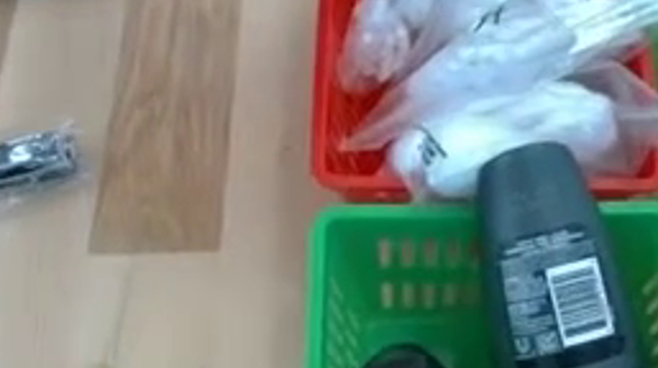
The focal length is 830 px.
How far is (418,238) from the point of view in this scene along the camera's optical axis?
0.842 ft

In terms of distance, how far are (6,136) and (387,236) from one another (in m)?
0.168

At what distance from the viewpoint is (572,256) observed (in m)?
0.222

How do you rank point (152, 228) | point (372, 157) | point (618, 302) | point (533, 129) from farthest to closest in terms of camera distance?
point (152, 228), point (372, 157), point (533, 129), point (618, 302)

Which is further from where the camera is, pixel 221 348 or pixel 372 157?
pixel 221 348

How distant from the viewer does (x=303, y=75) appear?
0.354 meters

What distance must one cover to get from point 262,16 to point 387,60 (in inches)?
3.80

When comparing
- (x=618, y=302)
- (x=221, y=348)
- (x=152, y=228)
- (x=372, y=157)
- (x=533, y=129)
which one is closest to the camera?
(x=618, y=302)

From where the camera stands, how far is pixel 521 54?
0.254 metres

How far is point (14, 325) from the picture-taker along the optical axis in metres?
0.306

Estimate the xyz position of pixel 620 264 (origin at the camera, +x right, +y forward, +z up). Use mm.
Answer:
(93, 252, -25)

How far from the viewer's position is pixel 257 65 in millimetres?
358

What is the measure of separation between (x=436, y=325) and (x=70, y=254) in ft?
0.438

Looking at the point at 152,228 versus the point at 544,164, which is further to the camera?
the point at 152,228

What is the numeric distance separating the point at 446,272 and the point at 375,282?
24 millimetres

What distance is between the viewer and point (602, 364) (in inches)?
8.60

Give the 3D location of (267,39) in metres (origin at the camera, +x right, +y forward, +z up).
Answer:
(-0.023, 0.365, 0.060)

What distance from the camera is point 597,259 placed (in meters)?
0.223

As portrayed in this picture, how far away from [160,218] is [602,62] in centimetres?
17.0

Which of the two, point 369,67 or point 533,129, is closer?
point 533,129

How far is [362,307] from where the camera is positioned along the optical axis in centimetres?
27.8

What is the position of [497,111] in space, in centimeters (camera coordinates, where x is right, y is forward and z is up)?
(5.1, 24.9, 2.2)

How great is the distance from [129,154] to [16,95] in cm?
5.4
